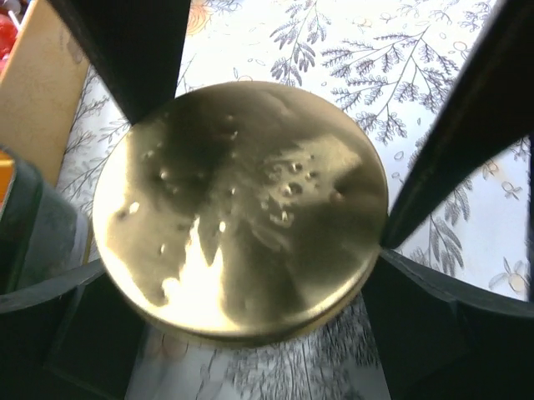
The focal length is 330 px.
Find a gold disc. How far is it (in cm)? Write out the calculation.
Pixel: (239, 208)
Opposite edges: (98, 184), (378, 240)
Apparent size = √((378 − 98)² + (240 − 184)²) = 286 px
Actual size ≈ 7.9 cm
Depth = focal length × actual size / apparent size = 330 × 7.9 / 286 = 9.1 cm
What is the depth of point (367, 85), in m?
0.201
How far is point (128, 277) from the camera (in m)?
0.080
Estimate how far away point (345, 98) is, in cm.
19.6
